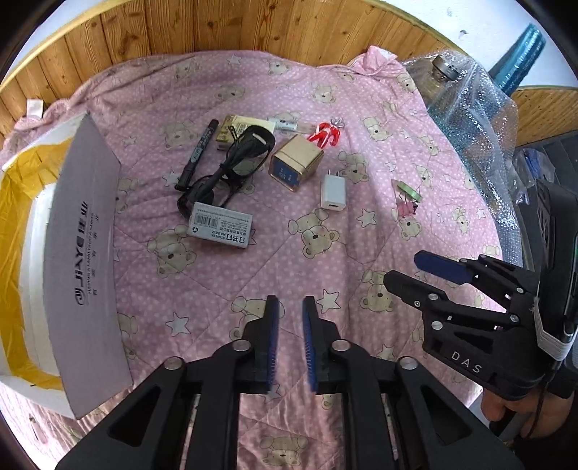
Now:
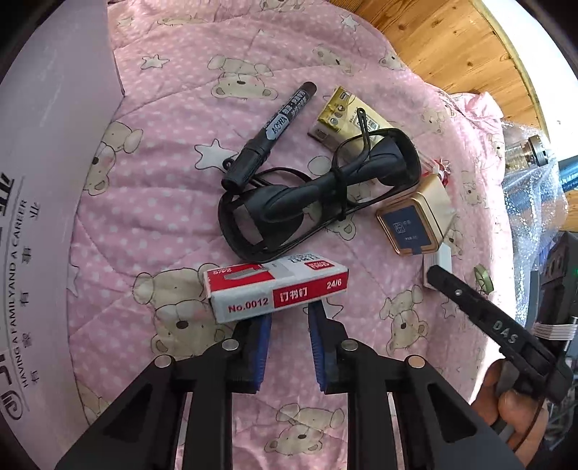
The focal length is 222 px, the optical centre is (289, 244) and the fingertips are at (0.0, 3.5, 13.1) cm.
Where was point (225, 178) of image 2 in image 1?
[176, 186]
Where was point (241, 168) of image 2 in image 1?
[181, 177]
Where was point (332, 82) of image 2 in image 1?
[228, 111]
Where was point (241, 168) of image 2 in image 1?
[180, 177]
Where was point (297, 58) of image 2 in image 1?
[206, 106]
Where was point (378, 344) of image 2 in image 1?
[294, 250]
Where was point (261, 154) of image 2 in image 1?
[191, 170]
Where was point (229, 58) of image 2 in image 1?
[168, 124]
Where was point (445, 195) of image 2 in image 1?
[307, 144]
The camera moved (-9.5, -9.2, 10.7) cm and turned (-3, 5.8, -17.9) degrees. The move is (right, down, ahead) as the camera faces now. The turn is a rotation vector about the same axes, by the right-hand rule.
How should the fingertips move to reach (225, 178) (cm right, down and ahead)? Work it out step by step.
Same point in image 1: (176, 186)
Lens distortion: too large to triangulate
Depth by eye ≈ 11.5 cm
Right of the camera ≈ -3.5 cm
Down from the camera ≈ -3.6 cm
From the fingertips = (right, down, depth) − fingertips = (-3.5, -3.6, 11.5) − (0.0, 3.5, 13.1) = (-3.5, -7.1, -1.6) cm
Between the fingers? no
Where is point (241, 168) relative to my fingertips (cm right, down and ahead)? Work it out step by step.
Same point in image 1: (181, 177)
Lens distortion: too large to triangulate
Depth by eye ≈ 11.6 cm
Right of the camera ≈ -2.6 cm
Down from the camera ≈ -4.2 cm
From the fingertips = (right, down, depth) − fingertips = (-2.6, -4.2, 11.6) − (0.0, 3.5, 13.1) = (-2.6, -7.7, -1.5) cm
Between the fingers? no
